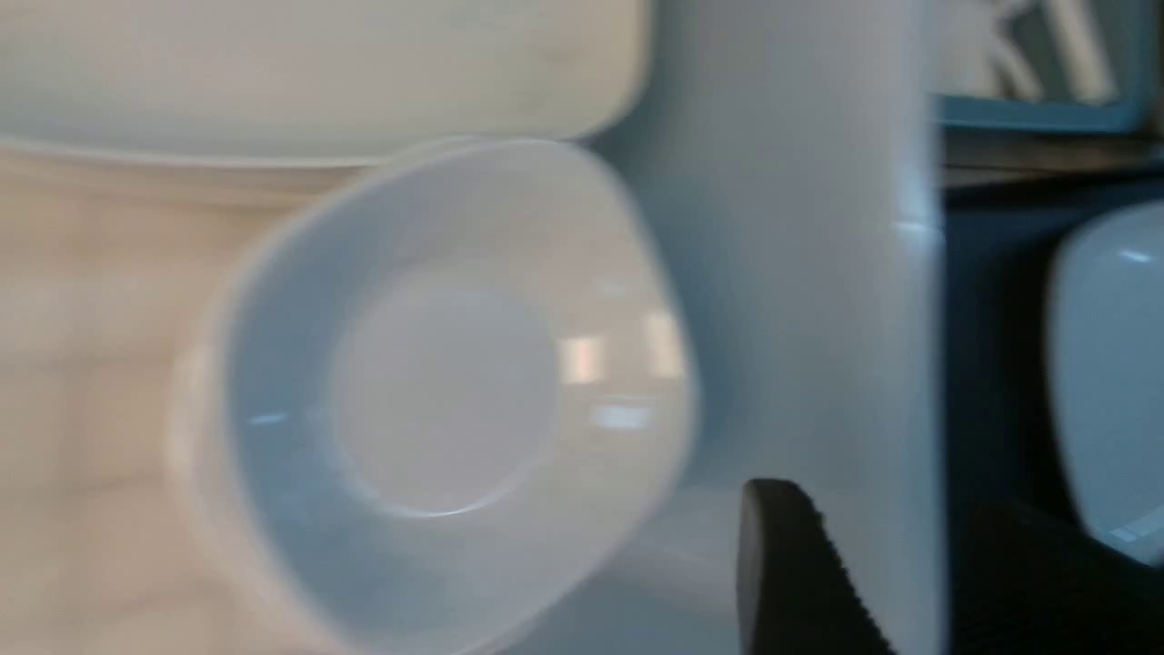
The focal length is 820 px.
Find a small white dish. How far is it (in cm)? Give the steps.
Position in the image: (434, 408)
Endpoints: (320, 204), (555, 601)
Size in the image = √((555 − 320)² + (601 − 204)²) = 461 px
Physical size ≈ 12.3 cm
Depth = focal length × physical size ÷ size in the image = 820 × 12.3 ÷ 461 = 21.9 cm
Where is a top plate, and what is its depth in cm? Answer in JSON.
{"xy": [212, 83], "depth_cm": 23.0}
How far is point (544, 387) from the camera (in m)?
0.252
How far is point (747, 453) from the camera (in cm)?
31.8
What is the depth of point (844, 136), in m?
0.284
